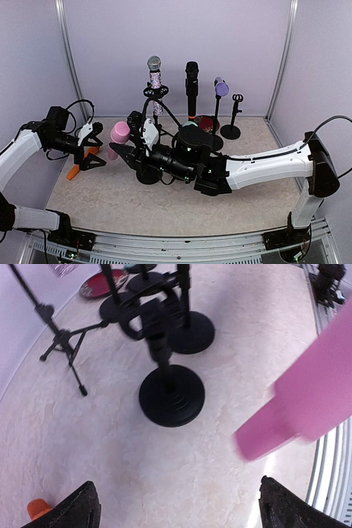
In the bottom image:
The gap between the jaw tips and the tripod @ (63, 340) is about 35.5 cm.
